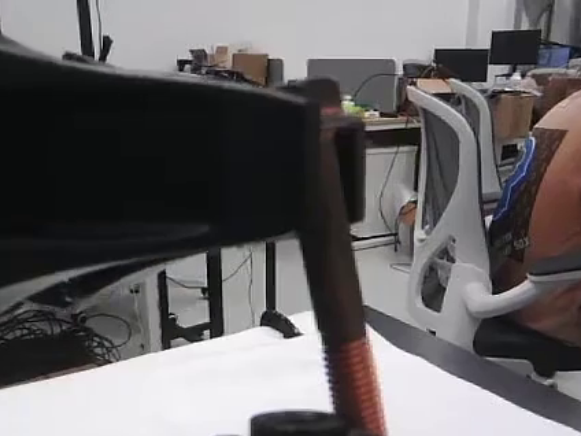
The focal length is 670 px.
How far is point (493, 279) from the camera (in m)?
1.642
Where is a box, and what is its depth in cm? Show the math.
Pixel: (513, 109)
Endpoints: (513, 93), (513, 139)
Span in pixels = 139 - 93 = 46 px
True span ≈ 21.3 cm
Distance = focal length · true span / span in pixels = 670 · 21.3 / 46 = 310.2 cm
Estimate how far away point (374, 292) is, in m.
3.162
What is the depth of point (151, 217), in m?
0.115
